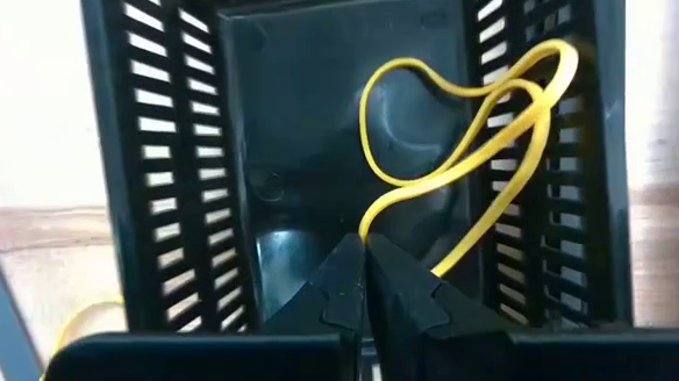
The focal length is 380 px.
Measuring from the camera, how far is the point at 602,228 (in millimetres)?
83

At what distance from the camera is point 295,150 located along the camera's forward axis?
0.136 metres

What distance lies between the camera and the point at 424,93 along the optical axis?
0.429ft

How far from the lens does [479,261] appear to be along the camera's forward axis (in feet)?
0.446

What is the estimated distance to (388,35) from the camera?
130mm

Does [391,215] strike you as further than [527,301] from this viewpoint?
Yes

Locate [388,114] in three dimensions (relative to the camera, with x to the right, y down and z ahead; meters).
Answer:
(0.017, -0.026, 0.132)

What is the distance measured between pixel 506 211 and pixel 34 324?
0.592ft

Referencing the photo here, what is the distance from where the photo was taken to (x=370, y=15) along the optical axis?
0.129 m

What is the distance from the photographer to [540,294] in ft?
0.358

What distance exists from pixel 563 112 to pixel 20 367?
0.208 metres

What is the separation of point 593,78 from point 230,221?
11.2 centimetres

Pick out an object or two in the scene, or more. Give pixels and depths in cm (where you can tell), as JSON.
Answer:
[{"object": "yellow rubber band", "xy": [454, 135]}, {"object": "slotted wall", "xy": [552, 64], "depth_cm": 9.2}]

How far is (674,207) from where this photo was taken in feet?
0.439

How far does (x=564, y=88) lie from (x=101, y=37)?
10.5 cm

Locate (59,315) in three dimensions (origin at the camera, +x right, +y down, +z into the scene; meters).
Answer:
(-0.109, 0.049, 0.145)

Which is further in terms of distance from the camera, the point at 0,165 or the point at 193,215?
the point at 0,165
